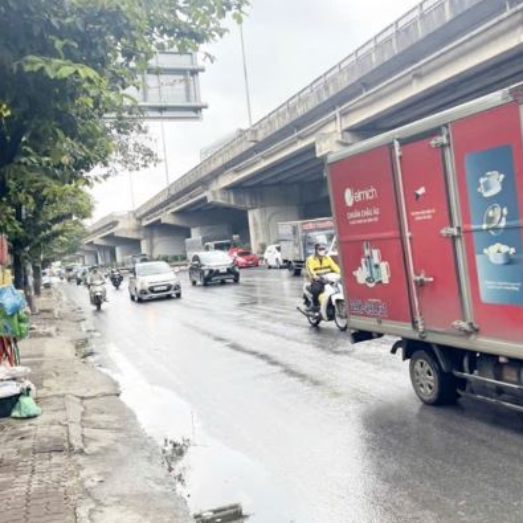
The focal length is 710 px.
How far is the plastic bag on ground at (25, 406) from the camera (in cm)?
806.2
